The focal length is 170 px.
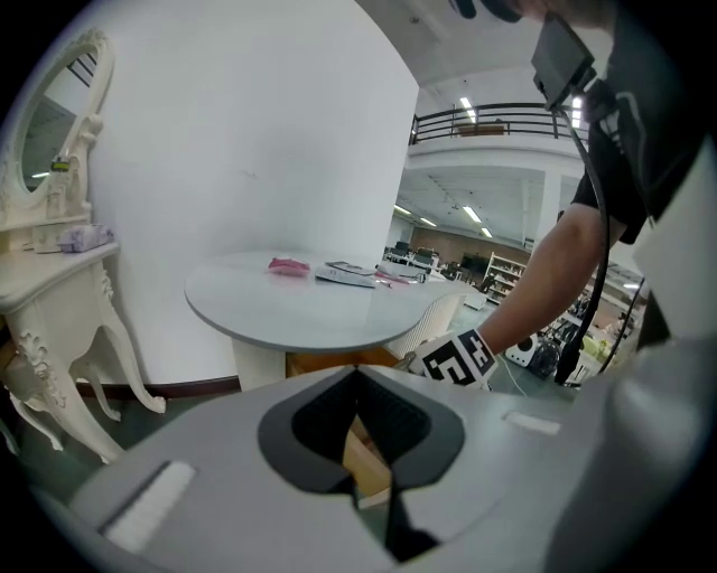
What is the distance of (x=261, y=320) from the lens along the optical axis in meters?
0.184

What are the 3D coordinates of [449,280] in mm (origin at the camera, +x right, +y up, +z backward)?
(529, 37, -897)

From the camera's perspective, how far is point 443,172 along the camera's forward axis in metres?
2.627

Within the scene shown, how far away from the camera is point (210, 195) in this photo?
0.431 meters

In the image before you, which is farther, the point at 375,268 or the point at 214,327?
the point at 375,268

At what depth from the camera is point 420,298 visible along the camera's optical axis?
43.0 cm

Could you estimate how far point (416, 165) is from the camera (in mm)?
2662

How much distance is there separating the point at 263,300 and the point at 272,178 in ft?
1.847

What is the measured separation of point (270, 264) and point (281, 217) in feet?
1.223

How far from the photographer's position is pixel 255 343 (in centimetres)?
15.3

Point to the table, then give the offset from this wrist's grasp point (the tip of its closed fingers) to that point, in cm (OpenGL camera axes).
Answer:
(303, 313), offset (-8.2, 1.6, -11.4)

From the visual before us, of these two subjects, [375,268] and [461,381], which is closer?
[461,381]

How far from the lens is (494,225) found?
13.996ft

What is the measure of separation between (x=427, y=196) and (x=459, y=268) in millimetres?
2717

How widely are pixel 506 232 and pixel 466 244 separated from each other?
1411mm

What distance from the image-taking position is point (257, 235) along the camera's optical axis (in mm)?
586

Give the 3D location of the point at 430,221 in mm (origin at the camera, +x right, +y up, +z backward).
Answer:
(2427, 2177, -5123)

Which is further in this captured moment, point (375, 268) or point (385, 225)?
point (385, 225)
